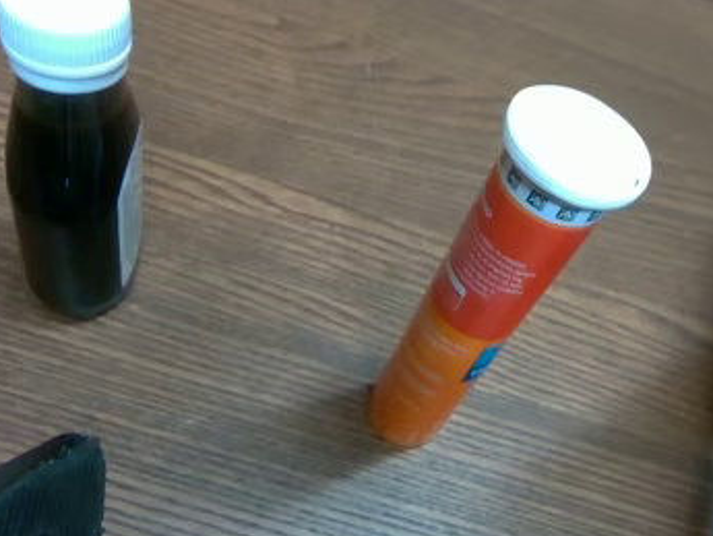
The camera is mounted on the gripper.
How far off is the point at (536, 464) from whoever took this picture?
about 0.243 metres

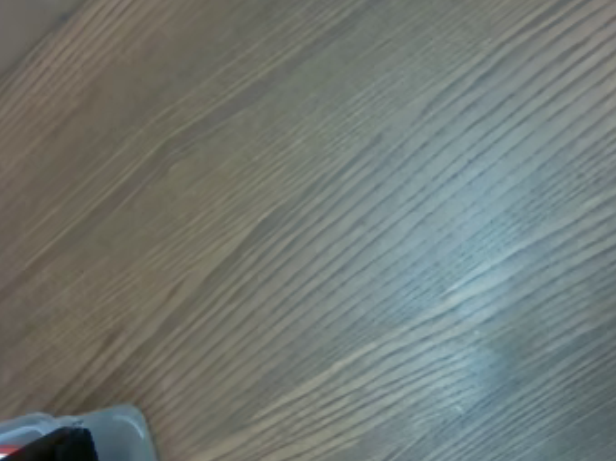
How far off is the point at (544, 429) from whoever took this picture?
about 0.365 metres

